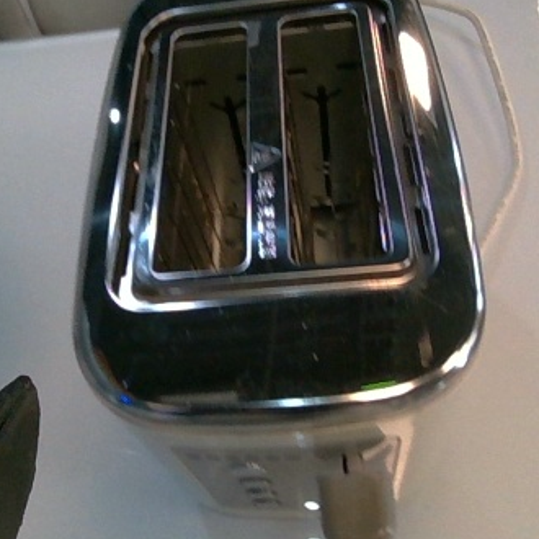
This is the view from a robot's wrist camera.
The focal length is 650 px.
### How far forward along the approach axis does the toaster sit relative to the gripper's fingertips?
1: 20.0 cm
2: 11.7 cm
2

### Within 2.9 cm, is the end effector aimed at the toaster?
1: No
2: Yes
1

